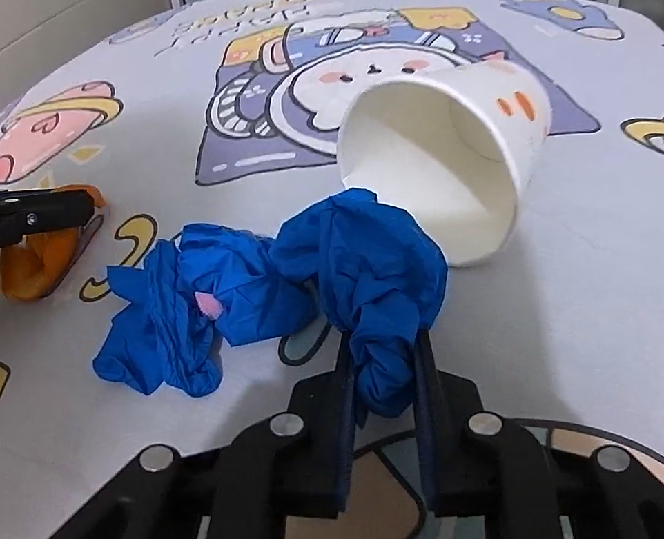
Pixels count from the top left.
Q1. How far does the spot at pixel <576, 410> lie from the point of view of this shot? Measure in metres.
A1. Close to 0.114 m.

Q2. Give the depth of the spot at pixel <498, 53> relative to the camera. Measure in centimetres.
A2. I'd say 29.0 cm.

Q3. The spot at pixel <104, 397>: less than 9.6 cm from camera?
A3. no

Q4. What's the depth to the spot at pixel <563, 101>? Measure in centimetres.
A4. Roughly 23.4 cm from the viewpoint.

